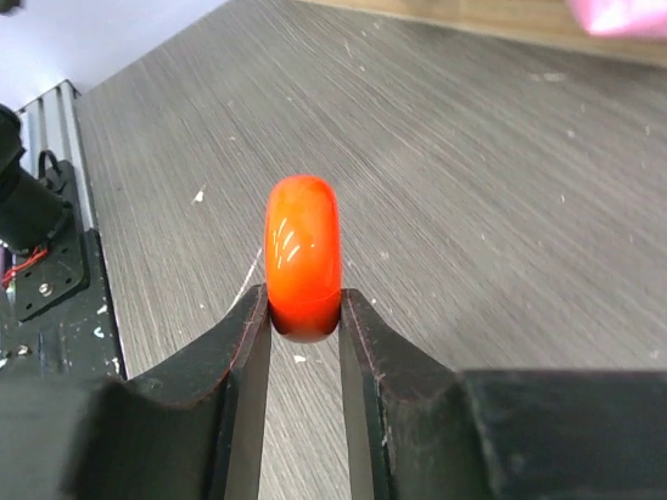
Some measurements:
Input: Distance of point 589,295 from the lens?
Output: 25.8 cm
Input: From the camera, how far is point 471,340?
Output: 26.5 cm
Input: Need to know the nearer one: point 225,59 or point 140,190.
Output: point 140,190
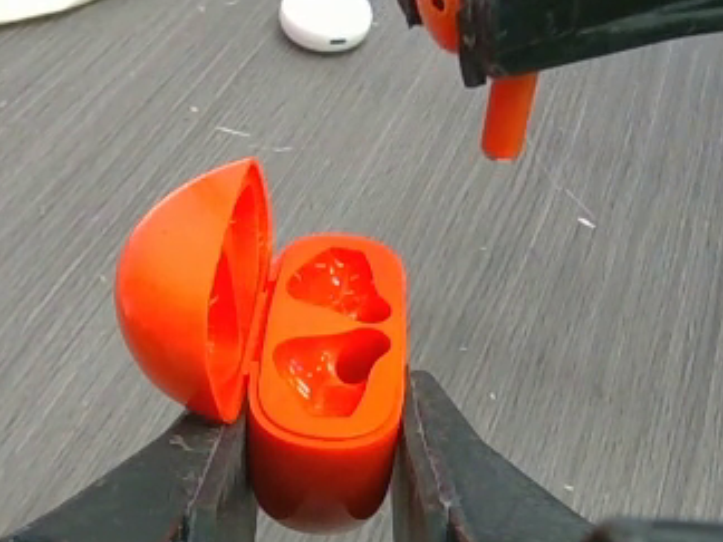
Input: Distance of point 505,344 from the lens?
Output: 35.2 cm
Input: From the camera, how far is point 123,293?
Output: 11.0 cm
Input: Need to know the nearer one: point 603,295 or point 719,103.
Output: point 603,295
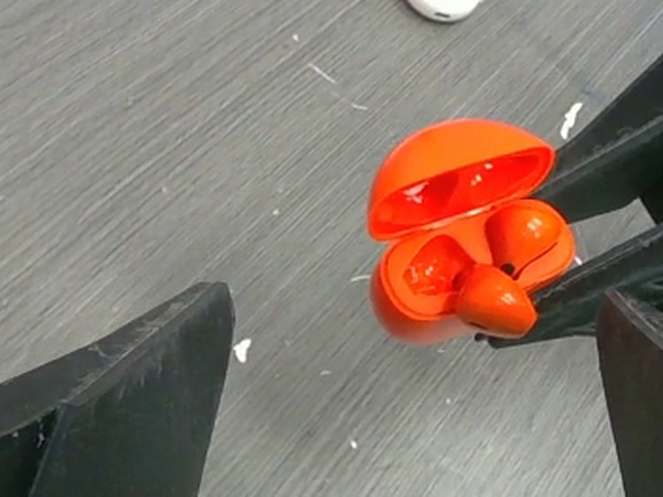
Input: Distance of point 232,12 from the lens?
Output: 38.8 cm
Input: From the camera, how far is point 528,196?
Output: 17.4 cm
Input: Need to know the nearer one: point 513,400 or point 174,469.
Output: point 174,469
